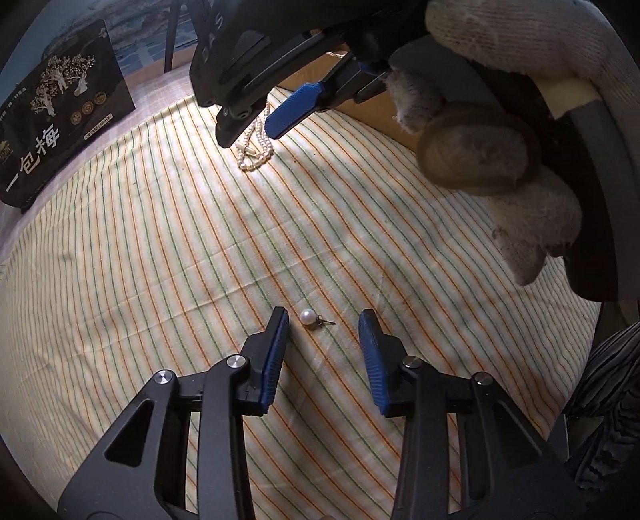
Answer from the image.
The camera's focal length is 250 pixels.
Question: So how far away from us is point (177,133) in this picture? Give it in cm. Roughly is fine. Reply in plain English.
Answer: It's 18 cm away.

Question: Point (186,193) is how far from point (177,133)? Give it in cm. Roughly is fine. Reply in plain English.
Answer: It comes to 8 cm.

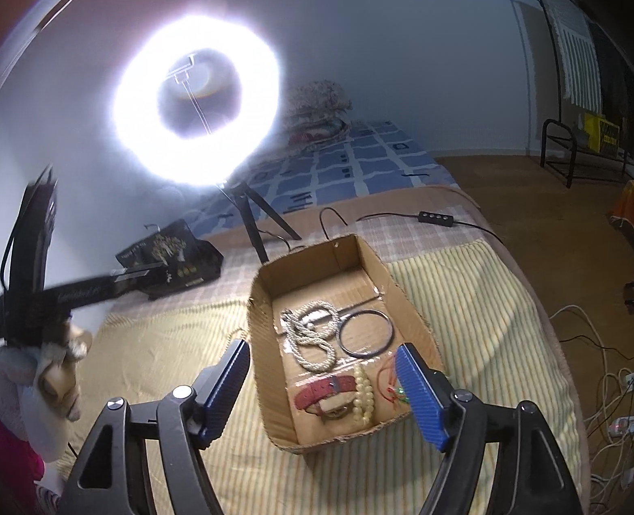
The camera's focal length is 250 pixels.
Question: So how far away from us is point (440,78) in this picture? Give it in cm. Roughly is fine. Reply in plain English.
Answer: It's 115 cm away.

Question: Point (159,218) is how far from point (365,76)? Give it in cm. Roughly is fine. Reply in plain English.
Answer: It comes to 137 cm.

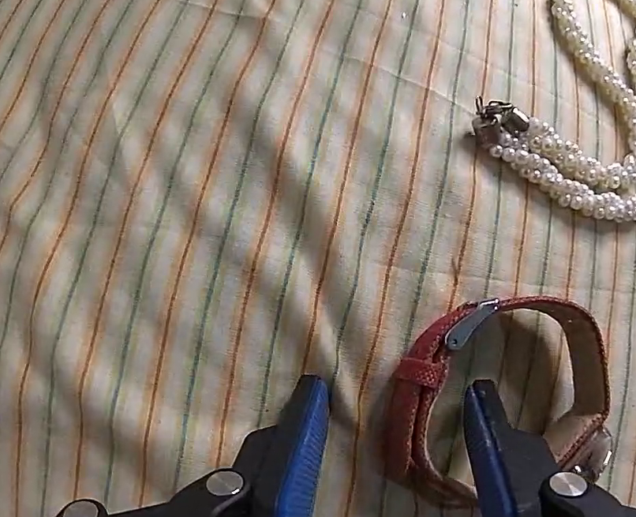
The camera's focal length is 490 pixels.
Question: So how far away from us is point (77,398) in this picture? Give it in cm. Roughly is fine. Reply in plain English.
Answer: It's 11 cm away.

Question: Point (77,398) is how far from point (139,368)? Give it in cm. Roughly is fine. Reply in plain English.
Answer: It comes to 2 cm.

